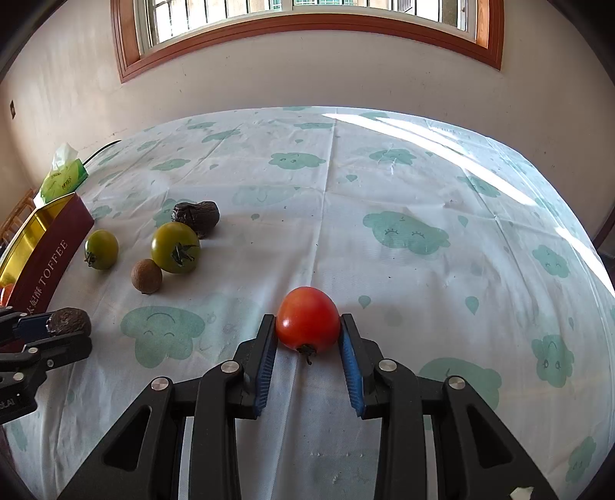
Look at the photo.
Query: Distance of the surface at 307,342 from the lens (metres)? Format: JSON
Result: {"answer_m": 0.10}
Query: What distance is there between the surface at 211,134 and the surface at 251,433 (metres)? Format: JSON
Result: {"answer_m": 0.42}
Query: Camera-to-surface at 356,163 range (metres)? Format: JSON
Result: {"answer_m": 0.24}
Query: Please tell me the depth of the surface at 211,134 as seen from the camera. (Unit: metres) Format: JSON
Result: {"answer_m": 0.34}
